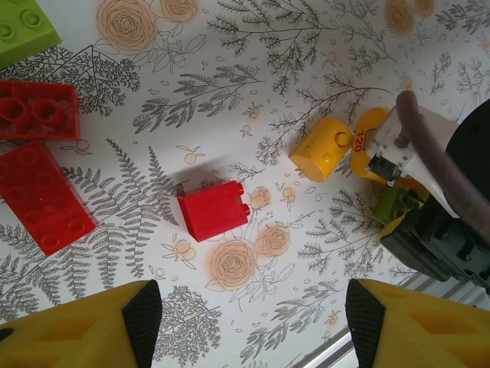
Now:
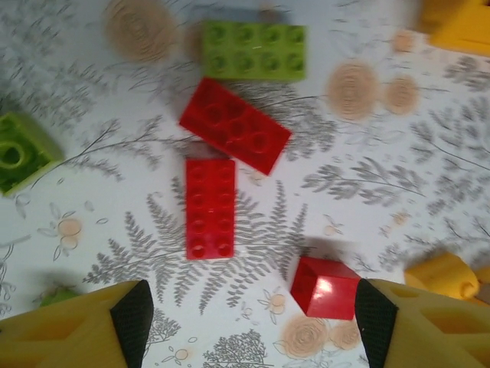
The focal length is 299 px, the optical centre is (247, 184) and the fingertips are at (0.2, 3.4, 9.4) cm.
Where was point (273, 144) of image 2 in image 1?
[64, 106]
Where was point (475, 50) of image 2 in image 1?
out of view
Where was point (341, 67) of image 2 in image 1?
[101, 4]
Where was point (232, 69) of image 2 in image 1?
out of view
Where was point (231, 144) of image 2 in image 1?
[17, 127]
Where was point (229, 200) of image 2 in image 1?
[48, 179]
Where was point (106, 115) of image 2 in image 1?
out of view
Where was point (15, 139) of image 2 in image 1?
out of view
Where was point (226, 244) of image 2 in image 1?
[75, 220]
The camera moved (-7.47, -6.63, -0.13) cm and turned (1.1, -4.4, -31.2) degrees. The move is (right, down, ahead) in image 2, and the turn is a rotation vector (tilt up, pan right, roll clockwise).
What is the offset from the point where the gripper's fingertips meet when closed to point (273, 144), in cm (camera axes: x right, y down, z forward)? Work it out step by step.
Match in image 1: (64, 106)
Lens distortion: small
Corrected for the turn = (64, 106) rotated by (-1.1, 4.4, 31.2) degrees = (156, 41)
Shift in x = 156 - 273 = -117 px
Pixels from centre = 156 - 247 = -91 px
Depth = (focal length · move right - pixels from centre · move ahead) / shift = (299 · (-7.47) - (-91) · (-0.13)) / (-117) = (-2233.53 - 11.83) / (-117) = -2245.36 / (-117) = 19.2 cm
Right of the camera = (x - centre x) · depth / focal length = (273 - 247) · 19.2 / 299 = 1.7 cm
Down from the camera = (y - centre y) · depth / focal length = (144 - 184) · 19.2 / 299 = -2.6 cm
Offset = (right, down, depth) - fingertips = (1.7, -2.6, 19.2) - (0.2, 3.4, 9.4) = (1.5, -6.0, 9.8) cm
Would the fingertips close on that exact spot? no
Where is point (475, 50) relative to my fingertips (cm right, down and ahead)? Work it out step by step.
Match in image 1: out of view, so can't triangulate
Depth by eye ≈ 20.1 cm
Right of the camera ≈ 15.5 cm
Down from the camera ≈ -9.1 cm
Offset = (right, down, depth) - fingertips = (15.5, -9.1, 20.1) - (0.2, 3.4, 9.4) = (15.3, -12.5, 10.7) cm
Would the fingertips close on that exact spot? no
